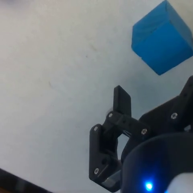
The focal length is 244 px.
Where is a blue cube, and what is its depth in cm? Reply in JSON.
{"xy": [162, 37], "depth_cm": 24.8}
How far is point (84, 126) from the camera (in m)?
0.435
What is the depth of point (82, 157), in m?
0.509
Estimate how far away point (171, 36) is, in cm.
24.7
